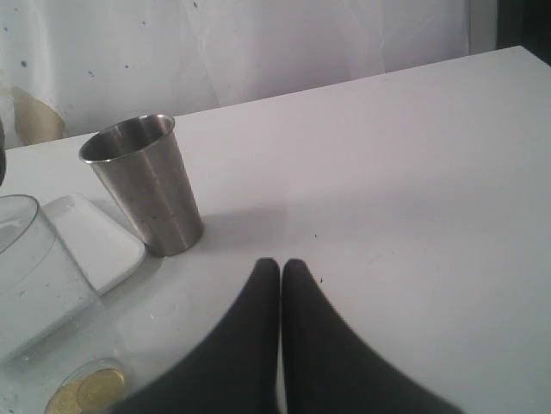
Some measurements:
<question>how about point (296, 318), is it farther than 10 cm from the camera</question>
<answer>no</answer>
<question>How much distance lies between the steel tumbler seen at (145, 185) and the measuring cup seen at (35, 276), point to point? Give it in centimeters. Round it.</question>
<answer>17 cm</answer>
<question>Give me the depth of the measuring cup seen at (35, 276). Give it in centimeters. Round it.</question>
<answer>24 cm</answer>
